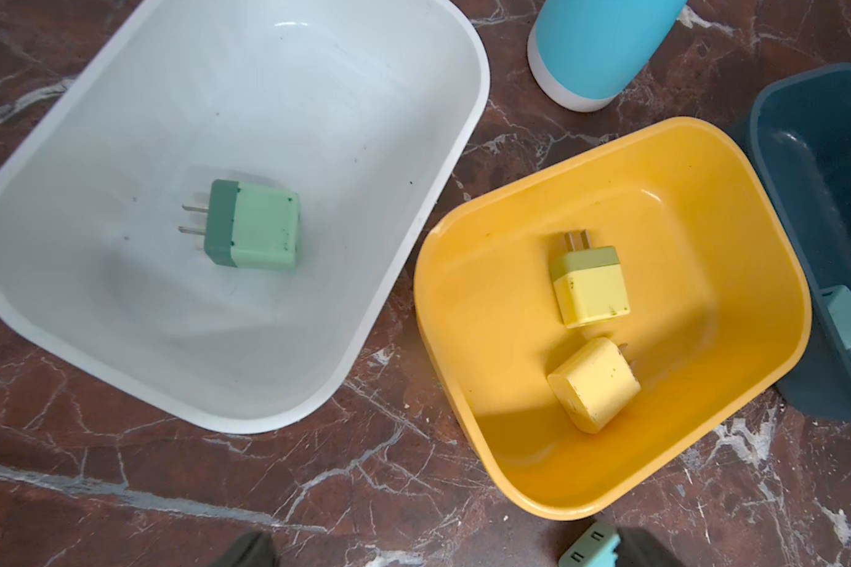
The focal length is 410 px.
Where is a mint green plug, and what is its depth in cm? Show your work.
Location: (254, 225)
Endpoints: (244, 268), (258, 184)
Size in the image = √((258 - 244)² + (268 - 184)²) = 85 px
True size ≈ 4.4 cm
Distance from the camera = focal length · true size / size in the image = 410 · 4.4 / 85 = 21.2 cm
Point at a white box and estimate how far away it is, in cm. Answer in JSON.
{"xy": [65, 283], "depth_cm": 19.9}
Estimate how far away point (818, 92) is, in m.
0.33
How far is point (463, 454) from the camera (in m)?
0.26
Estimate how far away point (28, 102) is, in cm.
23.5
